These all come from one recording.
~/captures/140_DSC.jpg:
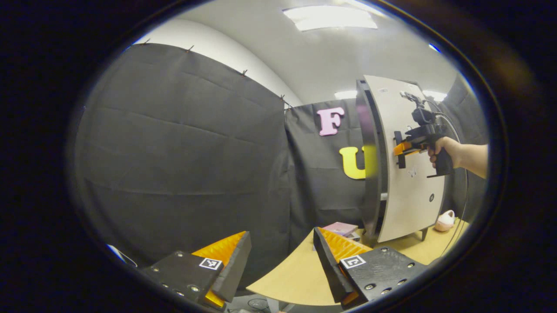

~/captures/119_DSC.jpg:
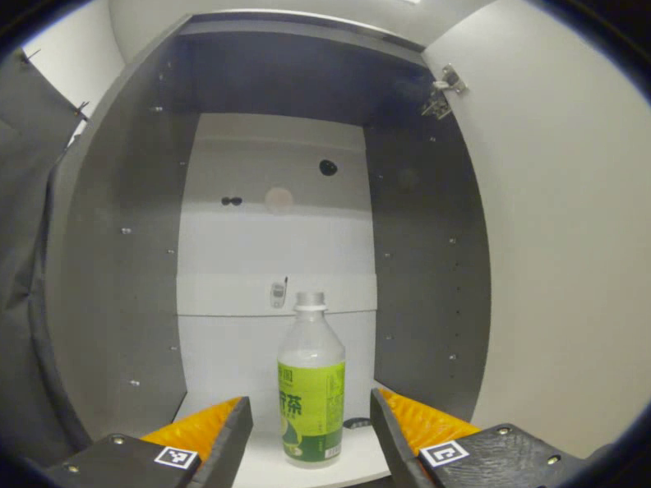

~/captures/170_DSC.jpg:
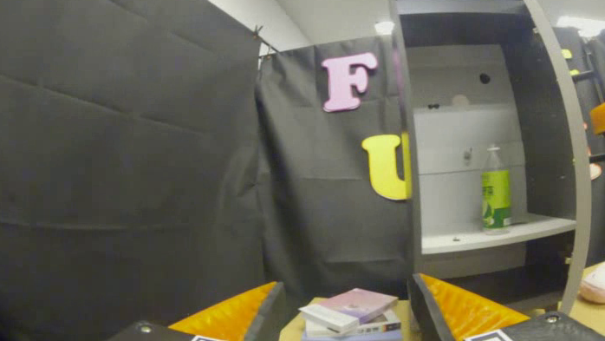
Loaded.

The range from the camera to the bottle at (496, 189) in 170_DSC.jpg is 48.6 cm.
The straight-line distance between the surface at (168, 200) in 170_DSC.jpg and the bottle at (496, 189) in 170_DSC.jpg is 99.5 cm.
